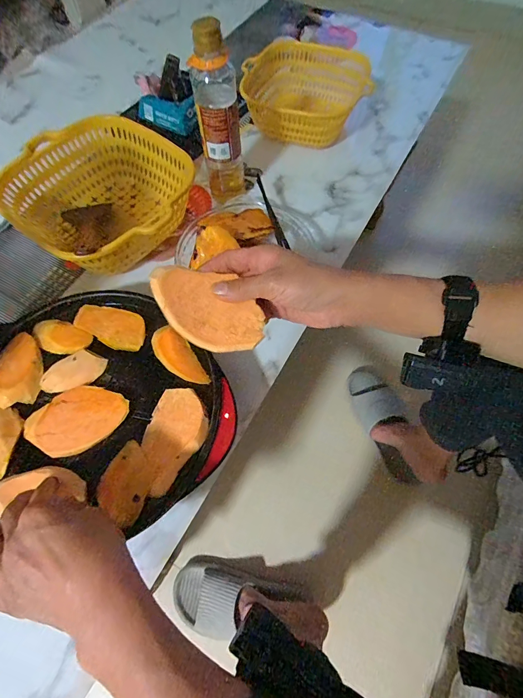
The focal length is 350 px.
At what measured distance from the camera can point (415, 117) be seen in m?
0.695

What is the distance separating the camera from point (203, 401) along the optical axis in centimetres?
38.0

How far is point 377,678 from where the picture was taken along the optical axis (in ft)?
2.293

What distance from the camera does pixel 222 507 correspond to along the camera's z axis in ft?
2.625

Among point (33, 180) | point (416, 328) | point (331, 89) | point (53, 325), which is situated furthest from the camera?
point (331, 89)

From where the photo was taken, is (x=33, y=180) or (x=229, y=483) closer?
(x=33, y=180)

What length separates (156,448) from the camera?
357mm

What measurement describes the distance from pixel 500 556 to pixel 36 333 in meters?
0.774

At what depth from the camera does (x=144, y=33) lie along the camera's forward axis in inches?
33.67

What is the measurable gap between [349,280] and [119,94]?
86.3cm

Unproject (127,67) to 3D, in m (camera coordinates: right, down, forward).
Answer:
(-0.316, -0.665, 0.829)

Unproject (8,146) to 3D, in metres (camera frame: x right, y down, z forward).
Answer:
(-0.520, -0.416, 0.723)

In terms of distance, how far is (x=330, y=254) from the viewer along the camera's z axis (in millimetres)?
536

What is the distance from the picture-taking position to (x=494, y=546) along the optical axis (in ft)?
2.024

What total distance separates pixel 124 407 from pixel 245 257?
0.201m

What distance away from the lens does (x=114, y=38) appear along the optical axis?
0.891m

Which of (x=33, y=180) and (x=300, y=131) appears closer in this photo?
(x=33, y=180)

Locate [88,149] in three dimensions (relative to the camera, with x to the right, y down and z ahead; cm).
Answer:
(-27.5, -31.7, 55.9)

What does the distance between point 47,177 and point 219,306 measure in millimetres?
424

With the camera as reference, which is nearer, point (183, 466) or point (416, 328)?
point (416, 328)

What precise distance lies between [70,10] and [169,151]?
197.9 centimetres

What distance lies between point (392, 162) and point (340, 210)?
0.168 meters

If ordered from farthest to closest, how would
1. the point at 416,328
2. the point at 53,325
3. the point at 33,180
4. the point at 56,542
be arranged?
the point at 33,180 > the point at 53,325 > the point at 416,328 > the point at 56,542
